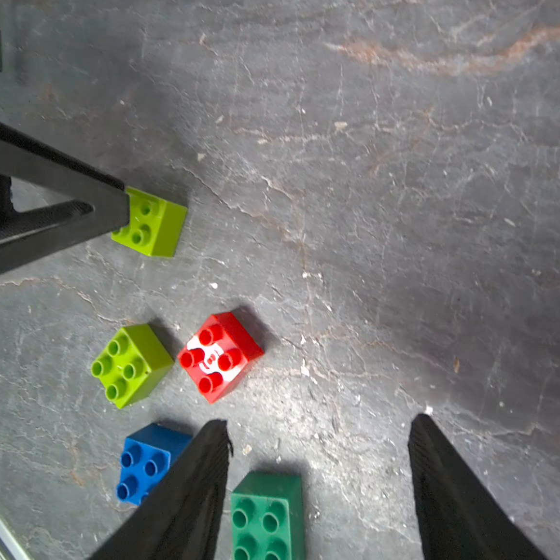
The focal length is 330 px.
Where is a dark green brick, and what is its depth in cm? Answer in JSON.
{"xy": [267, 512], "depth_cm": 15.6}
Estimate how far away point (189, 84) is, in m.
0.21
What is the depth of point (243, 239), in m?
0.19
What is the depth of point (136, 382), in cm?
18.3
